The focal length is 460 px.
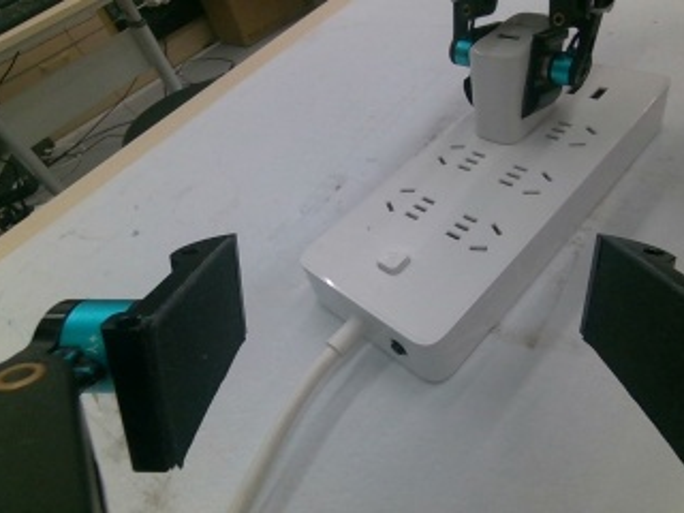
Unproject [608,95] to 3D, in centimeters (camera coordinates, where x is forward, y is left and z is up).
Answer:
(25.4, -15.2, 9.2)

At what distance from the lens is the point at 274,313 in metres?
0.247

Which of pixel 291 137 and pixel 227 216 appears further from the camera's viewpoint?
pixel 291 137

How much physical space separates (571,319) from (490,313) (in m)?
0.036

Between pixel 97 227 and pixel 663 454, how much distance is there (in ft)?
1.229

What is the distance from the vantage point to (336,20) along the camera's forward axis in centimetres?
56.3

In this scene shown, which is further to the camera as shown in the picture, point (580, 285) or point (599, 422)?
point (580, 285)

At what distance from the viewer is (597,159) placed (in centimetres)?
21.8

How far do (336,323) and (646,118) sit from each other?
0.200 meters

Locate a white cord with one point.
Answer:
[293,409]

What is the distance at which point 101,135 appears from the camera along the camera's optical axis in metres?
2.735

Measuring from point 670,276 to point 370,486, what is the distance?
0.427 feet

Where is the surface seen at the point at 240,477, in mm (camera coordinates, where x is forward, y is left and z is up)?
(187, 40, -89)

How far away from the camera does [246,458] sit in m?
0.192

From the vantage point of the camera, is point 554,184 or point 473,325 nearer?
point 473,325

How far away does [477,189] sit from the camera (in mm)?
226

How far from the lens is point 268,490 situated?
17.9cm

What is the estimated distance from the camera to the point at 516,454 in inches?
6.35

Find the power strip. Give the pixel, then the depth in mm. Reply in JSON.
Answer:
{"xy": [475, 240], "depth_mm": 202}
